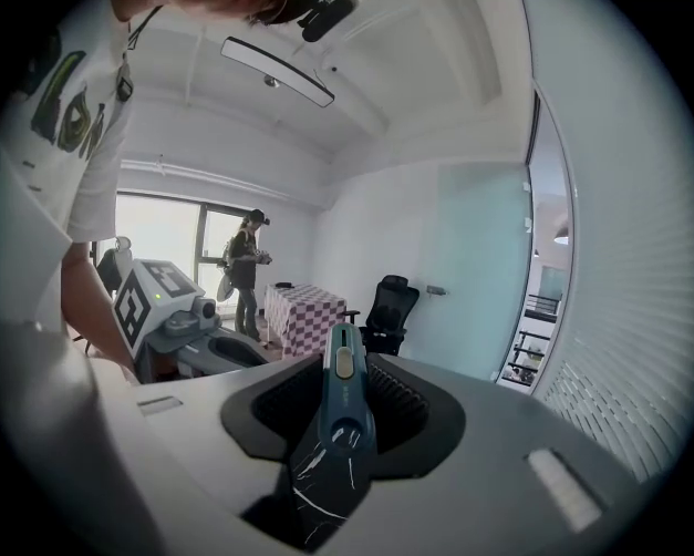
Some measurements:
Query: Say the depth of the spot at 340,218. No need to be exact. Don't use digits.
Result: two hundred sixty-five centimetres
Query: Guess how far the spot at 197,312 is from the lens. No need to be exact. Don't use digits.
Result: fifteen centimetres
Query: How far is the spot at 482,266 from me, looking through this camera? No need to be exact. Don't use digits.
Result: one hundred thirty-two centimetres
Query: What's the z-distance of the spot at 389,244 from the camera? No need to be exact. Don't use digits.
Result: two hundred three centimetres
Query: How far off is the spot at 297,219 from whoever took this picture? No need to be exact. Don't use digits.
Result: two hundred ninety-six centimetres
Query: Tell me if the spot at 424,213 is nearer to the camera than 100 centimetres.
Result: no
